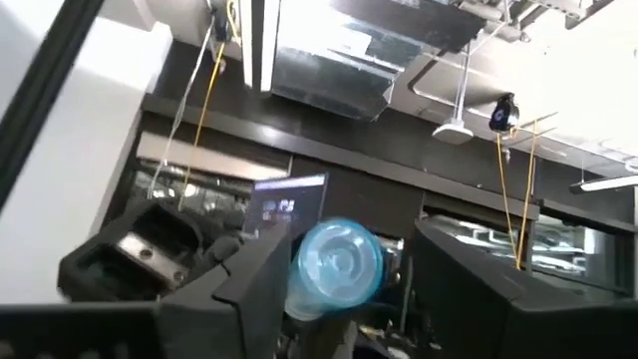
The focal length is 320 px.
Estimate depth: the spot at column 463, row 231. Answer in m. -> 3.62
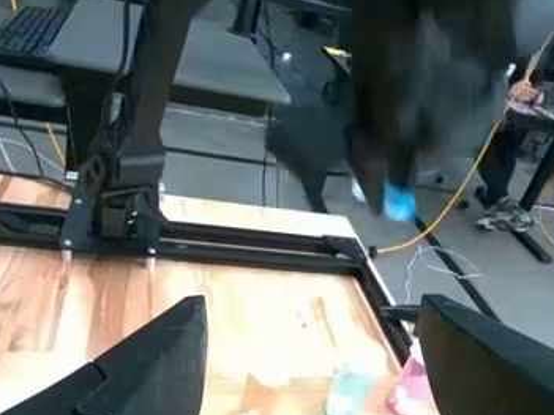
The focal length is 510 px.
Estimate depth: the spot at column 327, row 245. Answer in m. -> 0.81
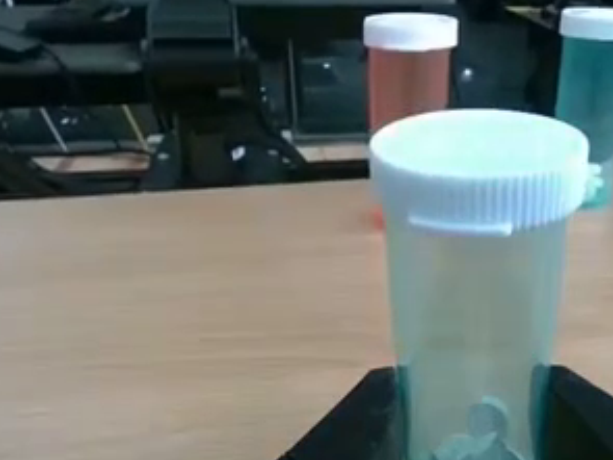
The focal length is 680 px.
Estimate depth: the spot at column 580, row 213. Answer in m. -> 0.22
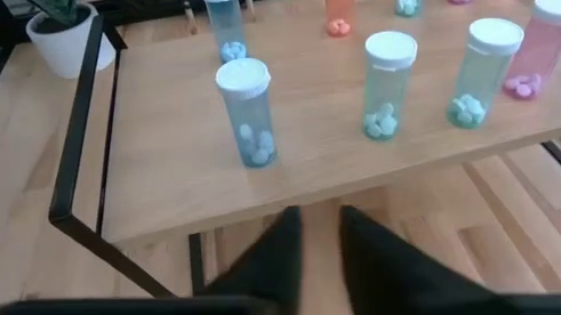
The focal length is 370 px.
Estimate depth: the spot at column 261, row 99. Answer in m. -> 0.19
